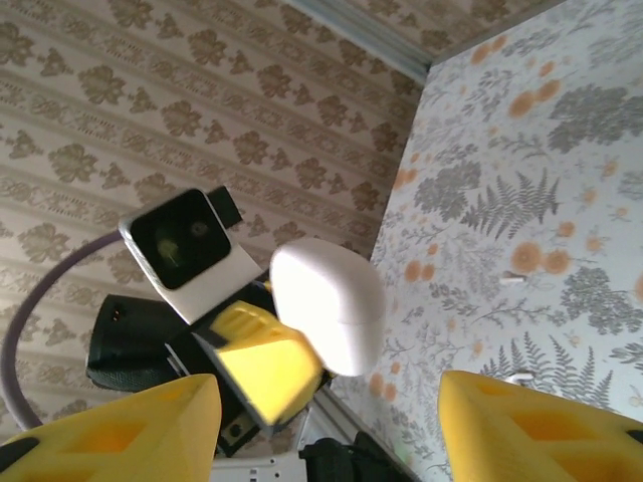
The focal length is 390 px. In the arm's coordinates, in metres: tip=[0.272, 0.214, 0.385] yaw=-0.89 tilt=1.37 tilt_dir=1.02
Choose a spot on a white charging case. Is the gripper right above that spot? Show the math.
White charging case: at (327, 288)
Where the gripper would land: right of the picture
Offset right in the picture ≈ -0.004 m
Offset up in the picture ≈ 0.033 m
Picture right, in the arm's axes = (cos(yaw), sin(yaw)) = (cos(-0.89), sin(-0.89)) = (0.629, -0.777)
Picture up, in the arm's axes = (-sin(yaw), cos(yaw)) = (0.777, 0.629)
Move = offset right × picture right + offset up × picture up = -0.004 × (0.629, -0.777) + 0.033 × (0.777, 0.629) = (0.023, 0.024) m
New position = tip + move = (0.272, 0.214) + (0.023, 0.024) = (0.295, 0.238) m
Length of the move = √(0.023² + 0.024²) = 0.033 m
Lined up (within 0.02 m)? 0.033 ≥ 0.02, so no
